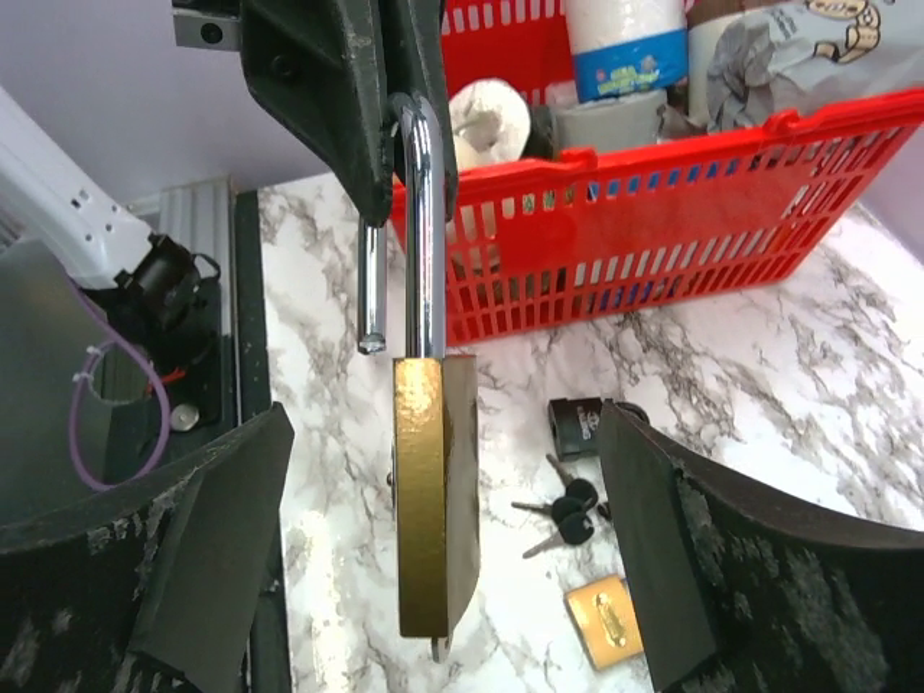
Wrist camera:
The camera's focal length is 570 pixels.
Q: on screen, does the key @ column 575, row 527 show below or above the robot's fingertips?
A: below
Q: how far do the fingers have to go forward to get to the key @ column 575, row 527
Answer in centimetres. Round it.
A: 11 cm
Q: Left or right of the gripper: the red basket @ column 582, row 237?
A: right
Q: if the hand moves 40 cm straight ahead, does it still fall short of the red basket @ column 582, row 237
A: no
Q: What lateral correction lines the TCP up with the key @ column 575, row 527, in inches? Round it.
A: 4 in to the right
